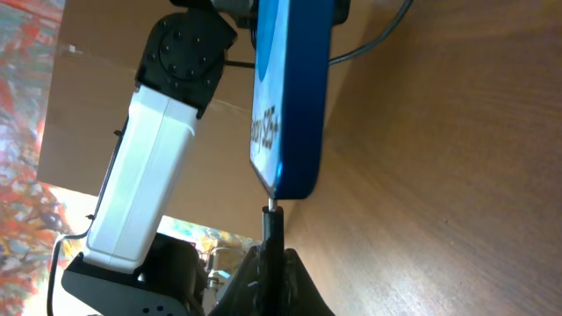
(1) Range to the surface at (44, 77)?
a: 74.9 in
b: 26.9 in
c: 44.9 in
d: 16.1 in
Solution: a: 74.9 in
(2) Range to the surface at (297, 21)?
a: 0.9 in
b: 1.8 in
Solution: b: 1.8 in
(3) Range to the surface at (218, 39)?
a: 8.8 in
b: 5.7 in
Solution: a: 8.8 in
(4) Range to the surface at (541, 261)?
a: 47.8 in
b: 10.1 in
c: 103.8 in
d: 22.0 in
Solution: b: 10.1 in
